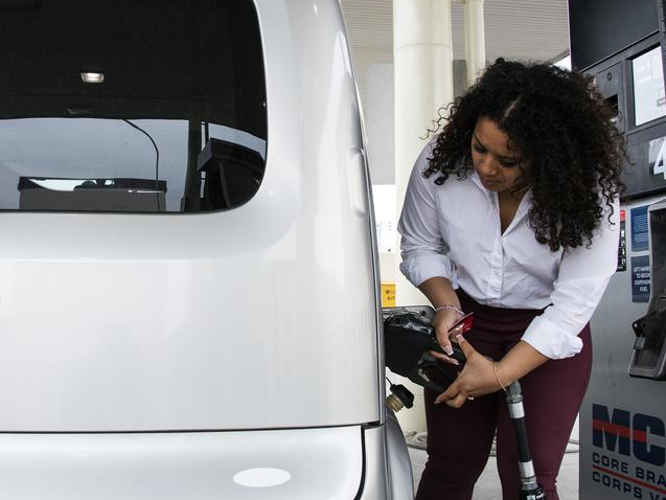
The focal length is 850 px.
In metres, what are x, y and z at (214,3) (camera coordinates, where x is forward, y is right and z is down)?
(1.63, -0.23, -0.47)

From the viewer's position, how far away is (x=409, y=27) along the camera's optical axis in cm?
780

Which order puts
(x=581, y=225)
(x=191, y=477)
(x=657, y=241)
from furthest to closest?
1. (x=657, y=241)
2. (x=581, y=225)
3. (x=191, y=477)

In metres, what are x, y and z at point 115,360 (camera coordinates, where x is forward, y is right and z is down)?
(1.44, -0.37, 0.19)

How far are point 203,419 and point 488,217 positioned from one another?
3.91ft

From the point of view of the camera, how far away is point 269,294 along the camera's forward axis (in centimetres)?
149

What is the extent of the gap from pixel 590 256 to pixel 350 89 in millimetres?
932

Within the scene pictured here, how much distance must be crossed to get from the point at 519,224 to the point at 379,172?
14.1m

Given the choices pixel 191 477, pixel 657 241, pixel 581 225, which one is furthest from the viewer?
pixel 657 241

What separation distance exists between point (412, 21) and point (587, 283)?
5.98 metres

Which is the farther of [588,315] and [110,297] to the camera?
[588,315]

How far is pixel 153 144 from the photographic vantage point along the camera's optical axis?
5.03ft

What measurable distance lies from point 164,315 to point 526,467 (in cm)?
116

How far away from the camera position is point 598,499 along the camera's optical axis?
12.0 ft

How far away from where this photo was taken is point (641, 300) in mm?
3375

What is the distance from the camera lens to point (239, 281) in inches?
58.2

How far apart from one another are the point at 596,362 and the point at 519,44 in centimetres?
1498

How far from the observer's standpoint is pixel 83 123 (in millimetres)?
1522

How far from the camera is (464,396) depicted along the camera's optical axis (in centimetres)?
220

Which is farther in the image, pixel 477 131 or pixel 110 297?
pixel 477 131

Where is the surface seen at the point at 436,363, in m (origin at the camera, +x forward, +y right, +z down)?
(2.18, 0.26, 0.29)

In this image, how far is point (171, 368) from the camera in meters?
1.45
